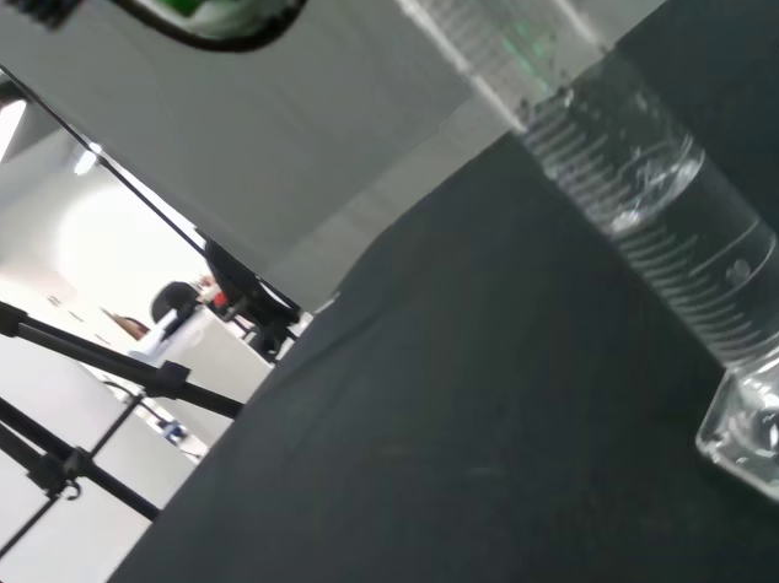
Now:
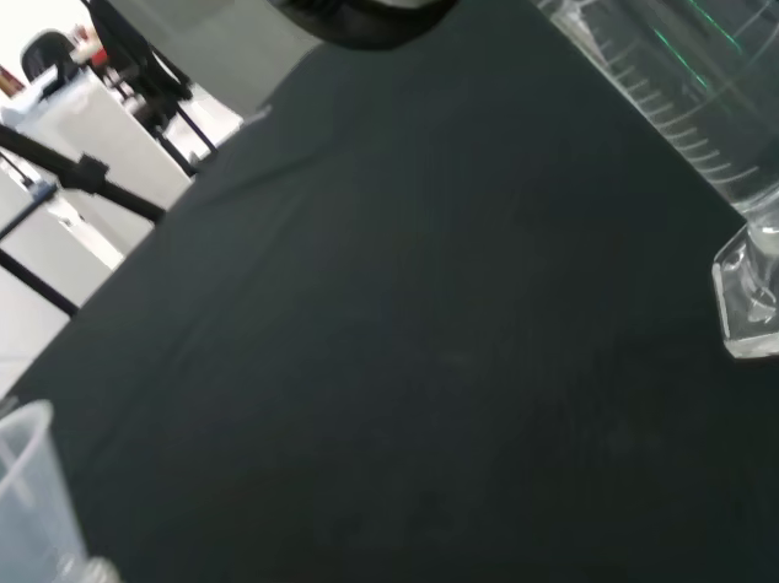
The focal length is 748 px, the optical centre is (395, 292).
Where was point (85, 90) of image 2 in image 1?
[201, 325]
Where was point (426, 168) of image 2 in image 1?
[471, 295]
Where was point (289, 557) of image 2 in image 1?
out of view
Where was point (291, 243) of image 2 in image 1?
[349, 396]
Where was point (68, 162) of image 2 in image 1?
[150, 370]
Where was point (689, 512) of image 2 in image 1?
out of view
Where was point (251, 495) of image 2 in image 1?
out of view
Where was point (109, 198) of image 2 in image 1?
[195, 396]
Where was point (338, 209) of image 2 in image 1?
[391, 354]
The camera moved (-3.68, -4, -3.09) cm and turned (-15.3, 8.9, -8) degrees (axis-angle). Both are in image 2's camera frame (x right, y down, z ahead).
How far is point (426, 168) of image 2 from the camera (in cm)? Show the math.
Same point in image 1: (471, 295)
Lens distortion: small
Corrected for the turn = (471, 295) rotated by (15.3, -8.9, 8) degrees = (368, 94)
Parallax in y = 94 - 168 = -74 px
Pixels from centre = 94 - 292 = -198 px
Depth = (focal length × move down - pixels from centre × move ahead) / parallax = (748 × (-4) - (-198) × (-3.09)) / (-74) = (-2992 - 611.82) / (-74) = -3603.82 / (-74) = 48.7 cm
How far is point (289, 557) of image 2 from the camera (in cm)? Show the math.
Same point in image 1: out of view, so can't triangulate
Depth by eye ≈ 29.2 cm
